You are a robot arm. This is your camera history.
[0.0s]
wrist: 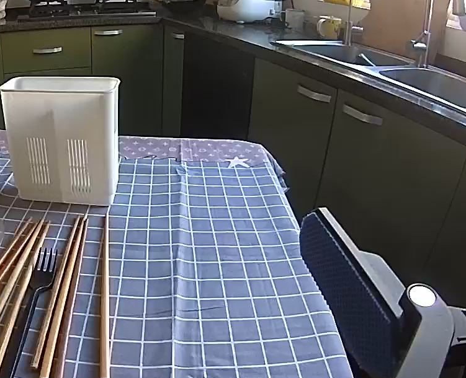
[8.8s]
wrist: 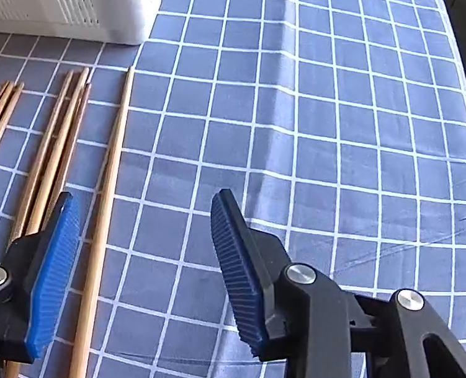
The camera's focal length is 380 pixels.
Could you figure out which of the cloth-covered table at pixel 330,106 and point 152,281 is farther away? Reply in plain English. Probably the cloth-covered table at pixel 330,106.
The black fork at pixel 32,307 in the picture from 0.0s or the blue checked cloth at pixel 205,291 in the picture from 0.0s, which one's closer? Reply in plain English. It looks like the black fork is nearer.
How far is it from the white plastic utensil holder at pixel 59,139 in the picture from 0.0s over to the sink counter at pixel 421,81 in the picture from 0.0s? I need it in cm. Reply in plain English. approx 108.0 cm
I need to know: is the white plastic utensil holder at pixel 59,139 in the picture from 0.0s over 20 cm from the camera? yes
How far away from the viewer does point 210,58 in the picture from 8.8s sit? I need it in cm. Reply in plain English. Close to 23.2 cm.
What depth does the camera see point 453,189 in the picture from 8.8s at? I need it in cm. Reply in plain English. It's 21.2 cm away.
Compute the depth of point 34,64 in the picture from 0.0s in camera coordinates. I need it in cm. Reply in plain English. Somewhere near 165.0 cm.
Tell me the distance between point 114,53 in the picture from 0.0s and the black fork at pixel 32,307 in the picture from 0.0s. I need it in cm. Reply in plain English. Close to 178.1 cm.
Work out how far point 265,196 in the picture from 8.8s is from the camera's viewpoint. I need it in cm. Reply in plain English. It's about 20.2 cm away.
